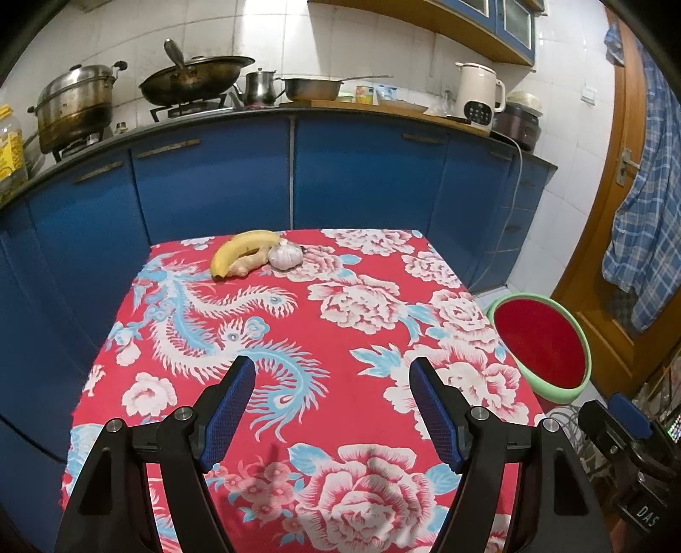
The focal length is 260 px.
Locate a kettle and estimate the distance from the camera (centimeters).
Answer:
(477, 96), 66.8 centimeters

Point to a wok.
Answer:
[192,81]

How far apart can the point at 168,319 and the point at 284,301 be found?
0.170 meters

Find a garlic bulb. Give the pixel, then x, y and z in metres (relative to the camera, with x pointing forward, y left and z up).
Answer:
(285, 256), at (0.393, 0.074, 0.053)

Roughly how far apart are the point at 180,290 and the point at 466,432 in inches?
16.02

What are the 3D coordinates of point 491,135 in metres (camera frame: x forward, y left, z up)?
(0.805, -0.653, 0.650)

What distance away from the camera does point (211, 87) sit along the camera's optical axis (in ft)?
1.671

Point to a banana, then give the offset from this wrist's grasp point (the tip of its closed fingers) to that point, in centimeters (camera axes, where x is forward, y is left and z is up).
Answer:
(243, 249), offset (29.0, 15.4, 10.5)

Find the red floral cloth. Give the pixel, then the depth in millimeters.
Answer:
(341, 332), 318 millimeters

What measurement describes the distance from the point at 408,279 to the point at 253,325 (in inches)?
9.80

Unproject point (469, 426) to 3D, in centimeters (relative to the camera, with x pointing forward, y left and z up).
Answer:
(6.9, -4.4, -4.4)

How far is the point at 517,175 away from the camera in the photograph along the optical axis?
825 mm

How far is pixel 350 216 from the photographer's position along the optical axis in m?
0.713

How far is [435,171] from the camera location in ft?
2.314

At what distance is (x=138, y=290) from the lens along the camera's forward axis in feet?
1.147

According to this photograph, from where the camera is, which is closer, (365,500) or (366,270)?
(365,500)

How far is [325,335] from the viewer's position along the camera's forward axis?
31.3cm

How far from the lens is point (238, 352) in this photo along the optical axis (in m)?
0.283

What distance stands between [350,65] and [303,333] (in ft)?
3.664

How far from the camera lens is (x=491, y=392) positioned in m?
0.254

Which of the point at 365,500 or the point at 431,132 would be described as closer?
the point at 365,500

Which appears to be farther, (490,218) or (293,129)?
(490,218)
